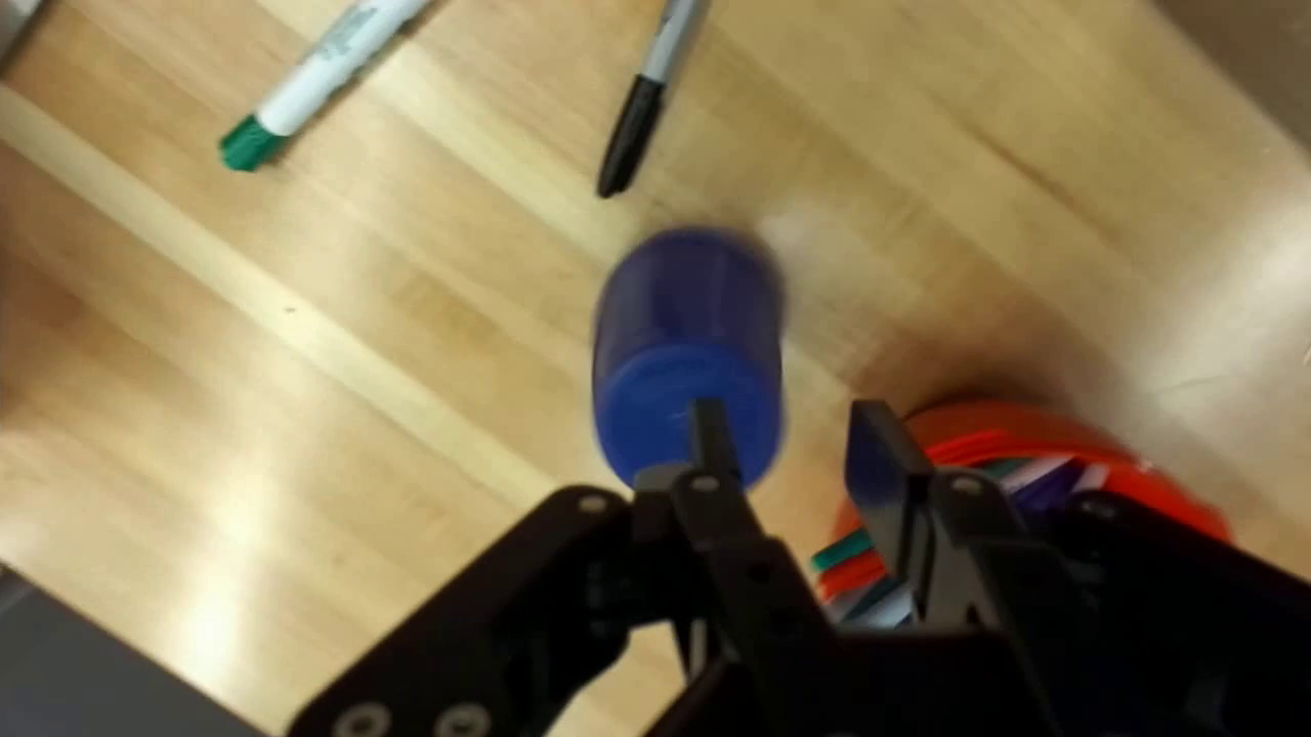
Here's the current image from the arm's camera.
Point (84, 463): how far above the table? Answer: 0 mm
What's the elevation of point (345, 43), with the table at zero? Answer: 16 mm
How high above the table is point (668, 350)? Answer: 97 mm
